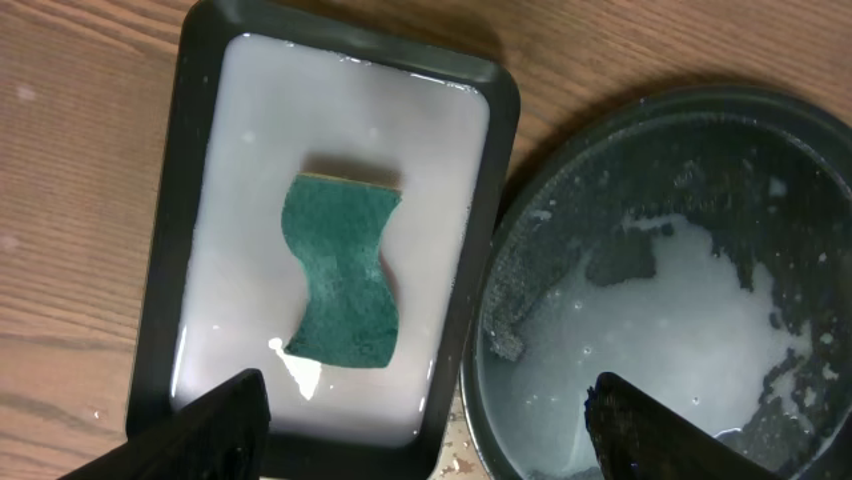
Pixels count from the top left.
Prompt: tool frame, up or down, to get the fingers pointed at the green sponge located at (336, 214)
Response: Down.

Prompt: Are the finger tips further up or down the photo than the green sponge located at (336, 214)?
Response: Down.

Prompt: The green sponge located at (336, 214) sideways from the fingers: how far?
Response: Left by 5.5 cm.

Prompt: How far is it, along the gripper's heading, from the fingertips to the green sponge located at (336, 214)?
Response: 16.5 cm.

